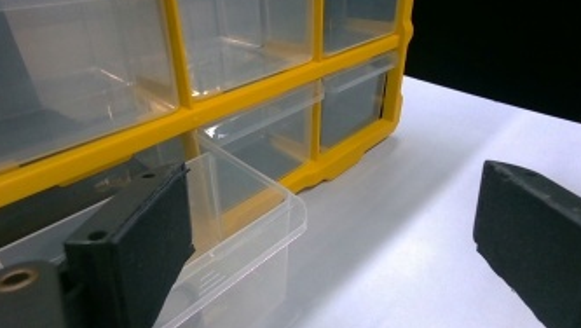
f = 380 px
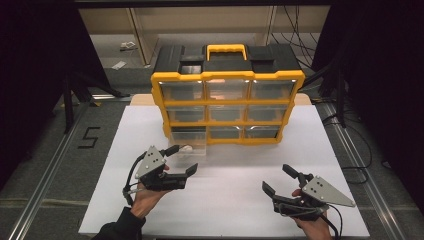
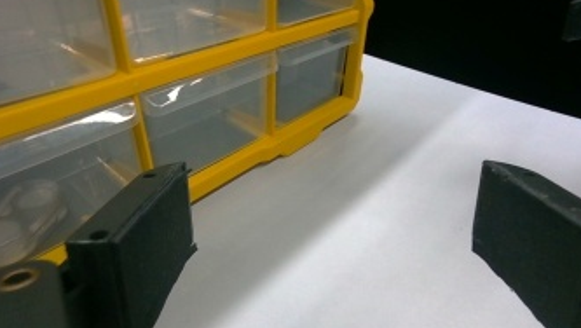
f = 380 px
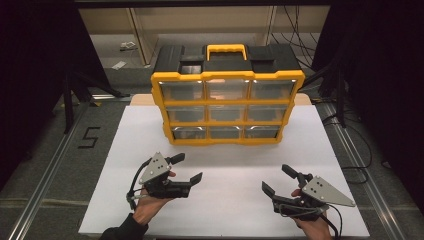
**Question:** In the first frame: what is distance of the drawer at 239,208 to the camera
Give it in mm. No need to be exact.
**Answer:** 225 mm, roughly.

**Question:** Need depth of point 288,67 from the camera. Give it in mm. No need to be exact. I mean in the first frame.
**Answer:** 285 mm.

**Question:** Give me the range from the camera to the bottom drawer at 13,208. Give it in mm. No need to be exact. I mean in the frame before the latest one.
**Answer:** Maybe 206 mm.

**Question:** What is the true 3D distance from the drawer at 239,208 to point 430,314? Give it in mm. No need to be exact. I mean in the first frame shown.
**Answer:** About 142 mm apart.

